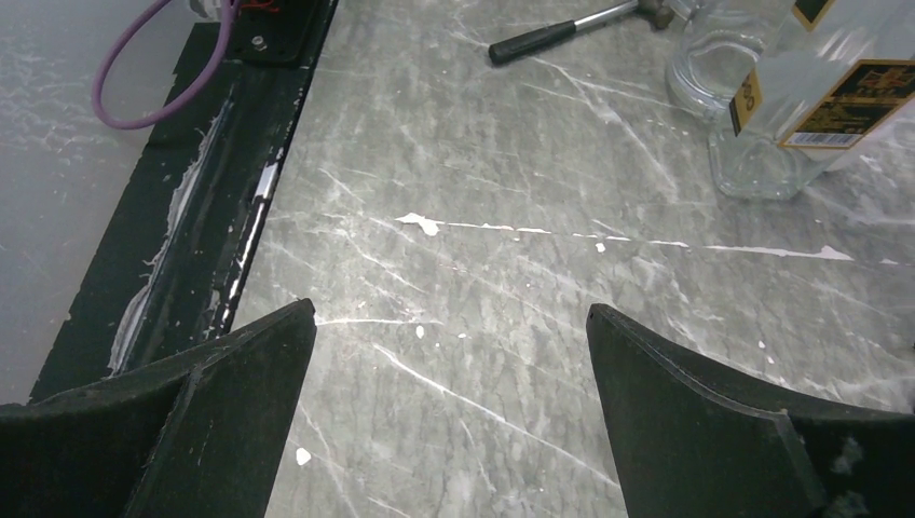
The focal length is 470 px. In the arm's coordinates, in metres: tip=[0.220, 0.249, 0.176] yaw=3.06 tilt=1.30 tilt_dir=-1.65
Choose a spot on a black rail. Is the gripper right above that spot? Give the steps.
Black rail: at (216, 216)
Where the gripper would land: (467, 393)
Error right in the picture ≈ -0.196 m
Error up in the picture ≈ 0.135 m
Picture right, in the arm's axes = (cos(yaw), sin(yaw)) = (cos(3.06), sin(3.06)) = (-0.997, 0.082)
Picture up, in the arm's axes = (-sin(yaw), cos(yaw)) = (-0.082, -0.997)
Move = error right × picture right + error up × picture up = -0.196 × (-0.997, 0.082) + 0.135 × (-0.082, -0.997) = (0.184, -0.151) m
Target = tip + move = (0.220, 0.249) + (0.184, -0.151) = (0.404, 0.098) m
Length of the move = √(0.184² + (-0.151)²) = 0.238 m
Lined up (within 0.02 m)? 0.238 ≥ 0.02, so no
